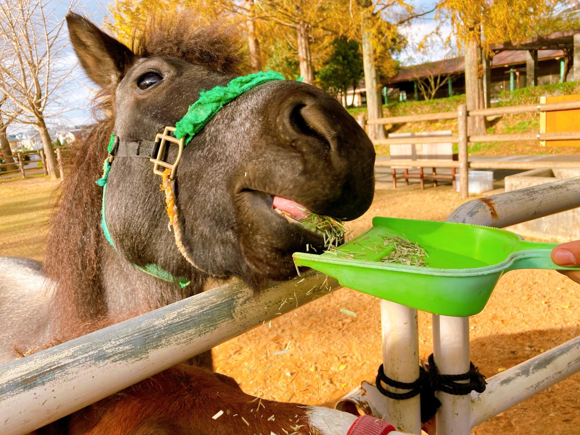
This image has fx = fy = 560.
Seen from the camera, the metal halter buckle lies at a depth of 29.1 in.
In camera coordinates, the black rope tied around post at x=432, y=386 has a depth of 28.9 in.
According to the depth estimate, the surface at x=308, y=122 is 25.0 in from the camera.
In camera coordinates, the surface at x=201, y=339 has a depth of 21.8 in.
